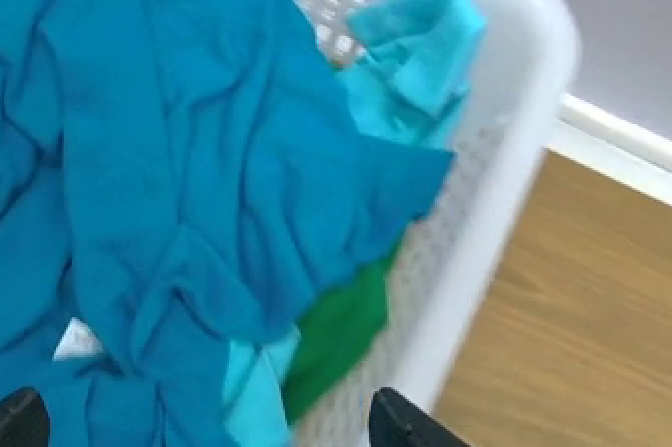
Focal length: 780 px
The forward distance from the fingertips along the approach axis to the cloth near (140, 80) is 7.0 inches.
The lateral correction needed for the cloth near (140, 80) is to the left.
